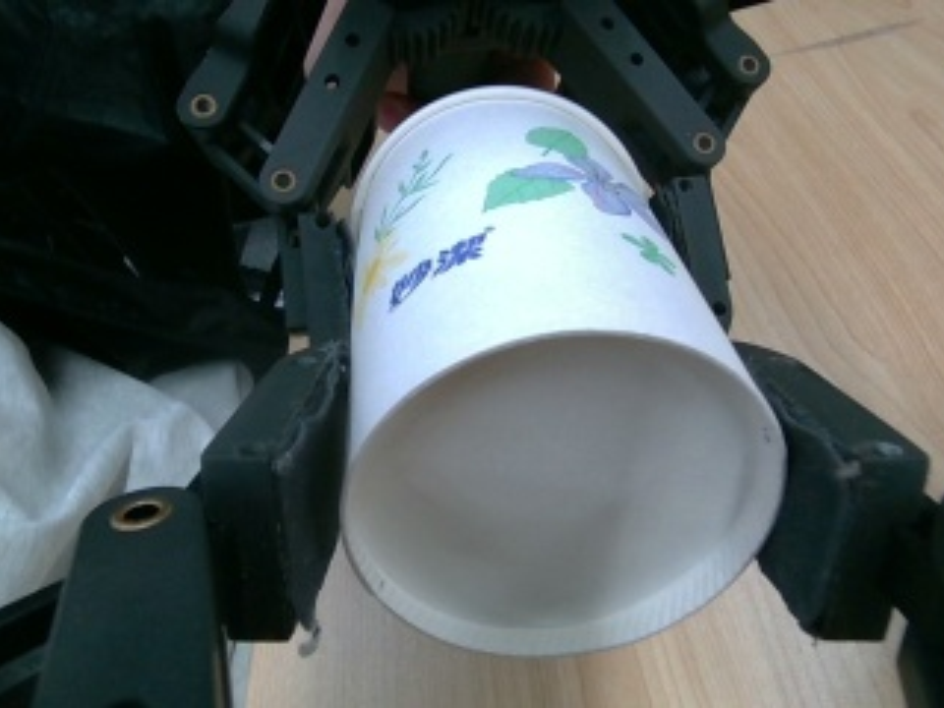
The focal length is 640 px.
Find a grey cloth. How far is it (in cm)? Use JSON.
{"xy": [10, 435], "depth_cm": 24.1}
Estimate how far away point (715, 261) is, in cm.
13.4
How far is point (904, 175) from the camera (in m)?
0.311
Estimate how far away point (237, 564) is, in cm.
6.8
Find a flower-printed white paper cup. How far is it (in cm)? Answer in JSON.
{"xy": [564, 473], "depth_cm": 7.4}
